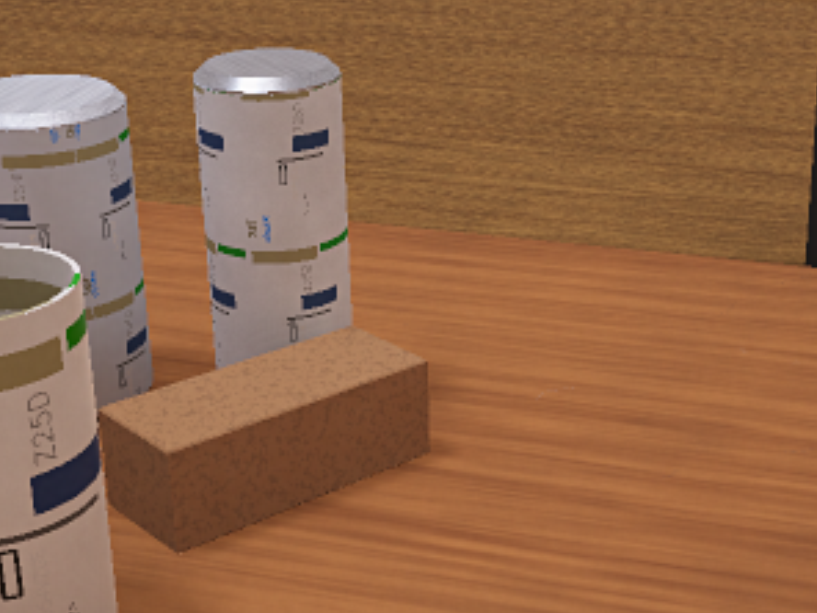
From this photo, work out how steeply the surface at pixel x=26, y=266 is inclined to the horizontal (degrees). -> About 90°
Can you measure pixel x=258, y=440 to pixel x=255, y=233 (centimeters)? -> About 8.6 cm
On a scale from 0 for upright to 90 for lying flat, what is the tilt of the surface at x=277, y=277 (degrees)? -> About 0°
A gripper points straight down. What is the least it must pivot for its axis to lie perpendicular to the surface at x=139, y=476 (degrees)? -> About 90°
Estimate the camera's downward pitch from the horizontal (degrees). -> About 22°
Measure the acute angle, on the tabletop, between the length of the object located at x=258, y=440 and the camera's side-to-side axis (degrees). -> About 39°
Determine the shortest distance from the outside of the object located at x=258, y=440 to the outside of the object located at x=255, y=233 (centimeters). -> About 0.4 cm
